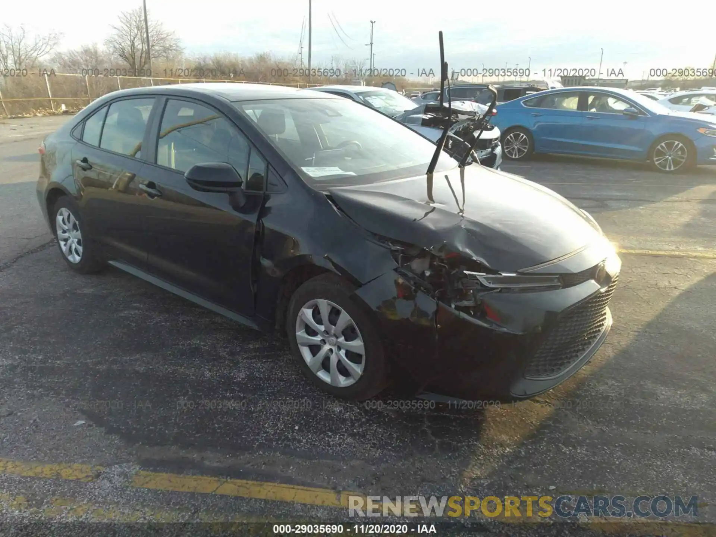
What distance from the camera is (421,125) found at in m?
8.36

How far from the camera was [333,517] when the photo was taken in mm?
2119

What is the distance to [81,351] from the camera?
338 cm

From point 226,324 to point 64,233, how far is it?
2.04 meters

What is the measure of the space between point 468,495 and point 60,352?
2729 mm

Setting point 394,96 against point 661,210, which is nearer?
point 661,210

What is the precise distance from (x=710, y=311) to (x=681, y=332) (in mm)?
520

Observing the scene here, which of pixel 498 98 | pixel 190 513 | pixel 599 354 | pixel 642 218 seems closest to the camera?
pixel 190 513

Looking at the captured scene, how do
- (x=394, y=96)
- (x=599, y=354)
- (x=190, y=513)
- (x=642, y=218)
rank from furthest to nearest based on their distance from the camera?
(x=394, y=96) → (x=642, y=218) → (x=599, y=354) → (x=190, y=513)

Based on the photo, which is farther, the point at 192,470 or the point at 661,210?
the point at 661,210

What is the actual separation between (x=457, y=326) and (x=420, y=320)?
170 mm

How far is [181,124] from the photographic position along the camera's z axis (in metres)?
3.54

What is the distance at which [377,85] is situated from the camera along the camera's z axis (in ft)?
148

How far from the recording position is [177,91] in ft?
12.0

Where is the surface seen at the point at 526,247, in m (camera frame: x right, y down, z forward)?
(0.83, -0.10, 2.52)

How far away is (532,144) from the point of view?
11.1 meters

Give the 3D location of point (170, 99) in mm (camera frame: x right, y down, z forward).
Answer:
(-1339, -1206, 3658)

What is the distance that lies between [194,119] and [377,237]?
1.73m

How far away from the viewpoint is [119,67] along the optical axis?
164 ft

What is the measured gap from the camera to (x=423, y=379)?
248cm

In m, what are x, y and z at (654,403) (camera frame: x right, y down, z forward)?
(1.64, 0.75, 2.83)

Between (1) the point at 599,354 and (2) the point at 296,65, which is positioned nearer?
(1) the point at 599,354

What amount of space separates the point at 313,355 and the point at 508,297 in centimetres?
116
